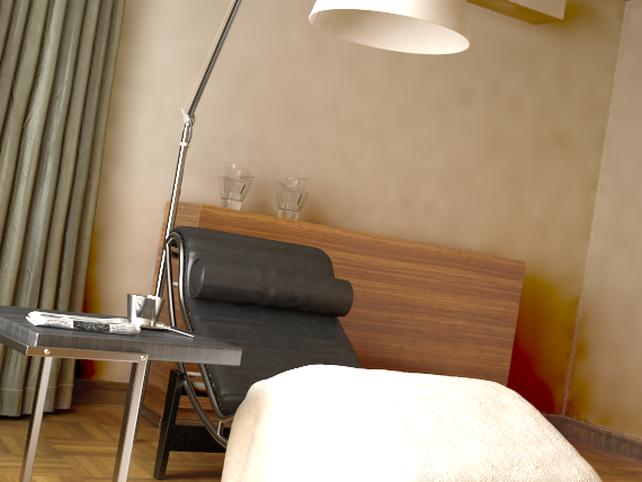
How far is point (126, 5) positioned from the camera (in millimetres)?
4251

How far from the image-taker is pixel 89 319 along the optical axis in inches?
96.1

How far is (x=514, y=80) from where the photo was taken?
17.1 ft

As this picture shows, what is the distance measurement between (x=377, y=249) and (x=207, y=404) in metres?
0.99

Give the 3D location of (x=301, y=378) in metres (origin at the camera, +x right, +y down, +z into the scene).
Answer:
(-0.05, 0.34, 2.45)

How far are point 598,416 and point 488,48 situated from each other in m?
2.04

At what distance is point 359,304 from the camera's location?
14.3ft

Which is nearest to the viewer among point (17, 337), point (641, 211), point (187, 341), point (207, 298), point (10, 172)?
point (17, 337)

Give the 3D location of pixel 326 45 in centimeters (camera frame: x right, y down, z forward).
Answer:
(3, -92, 469)

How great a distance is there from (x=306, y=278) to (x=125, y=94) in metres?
1.40

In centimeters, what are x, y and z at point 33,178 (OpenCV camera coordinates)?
(-102, -23, 365)

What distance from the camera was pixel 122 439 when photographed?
2.31 metres

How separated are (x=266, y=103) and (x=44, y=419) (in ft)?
5.52

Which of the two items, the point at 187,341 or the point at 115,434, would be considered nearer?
the point at 187,341

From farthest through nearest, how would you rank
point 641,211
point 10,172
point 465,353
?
point 641,211
point 465,353
point 10,172

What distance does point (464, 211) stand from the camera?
511 centimetres

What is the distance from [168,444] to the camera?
318 cm

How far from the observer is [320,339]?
337 centimetres

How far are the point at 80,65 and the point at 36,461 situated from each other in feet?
4.86

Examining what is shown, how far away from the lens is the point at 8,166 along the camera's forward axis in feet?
11.7

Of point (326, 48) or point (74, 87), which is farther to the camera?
point (326, 48)

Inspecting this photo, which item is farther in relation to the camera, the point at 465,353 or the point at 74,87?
the point at 465,353

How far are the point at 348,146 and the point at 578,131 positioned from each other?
146 centimetres
